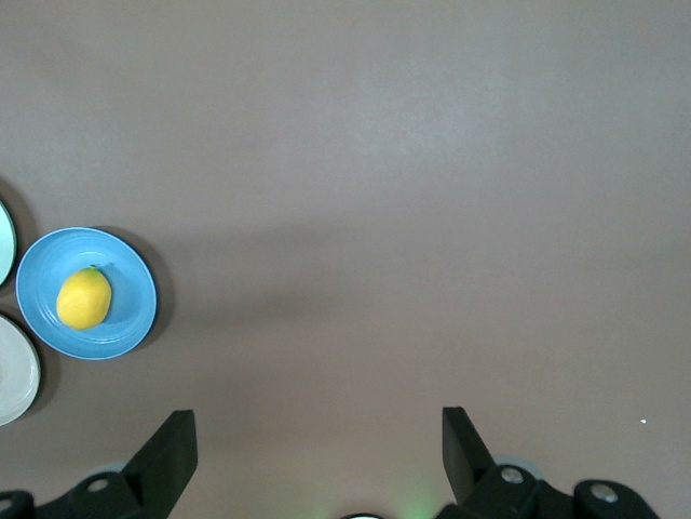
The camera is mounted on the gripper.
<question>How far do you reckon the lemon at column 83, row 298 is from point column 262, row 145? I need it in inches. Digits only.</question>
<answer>12.5</answer>
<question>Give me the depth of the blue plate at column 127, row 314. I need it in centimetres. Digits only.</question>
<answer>61.0</answer>
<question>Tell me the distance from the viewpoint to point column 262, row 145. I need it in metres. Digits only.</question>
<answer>0.573</answer>
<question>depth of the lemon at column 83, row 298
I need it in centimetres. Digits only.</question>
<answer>55.4</answer>
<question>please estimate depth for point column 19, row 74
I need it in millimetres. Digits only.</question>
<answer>551</answer>
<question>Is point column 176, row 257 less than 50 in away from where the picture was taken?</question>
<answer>Yes</answer>
